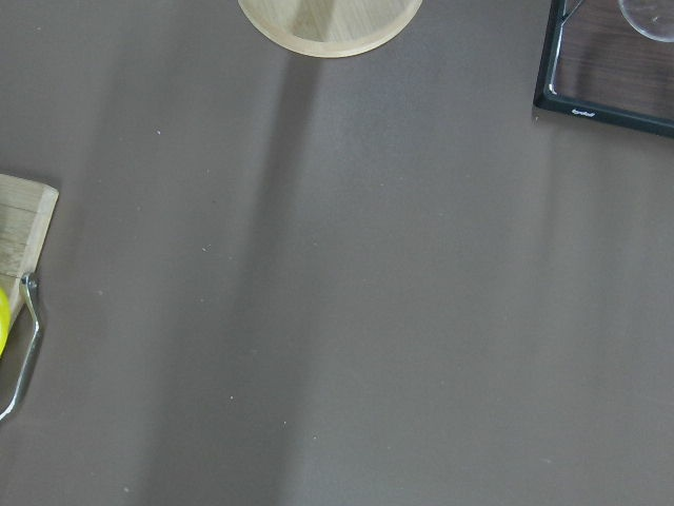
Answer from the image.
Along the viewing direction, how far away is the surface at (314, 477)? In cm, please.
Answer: 31.3
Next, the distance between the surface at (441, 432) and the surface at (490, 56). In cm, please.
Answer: 26.5
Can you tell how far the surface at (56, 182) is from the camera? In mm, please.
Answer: 337
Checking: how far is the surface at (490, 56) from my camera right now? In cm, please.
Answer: 35.3
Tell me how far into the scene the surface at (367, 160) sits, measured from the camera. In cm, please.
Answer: 34.1
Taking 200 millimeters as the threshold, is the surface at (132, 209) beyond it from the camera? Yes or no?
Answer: Yes
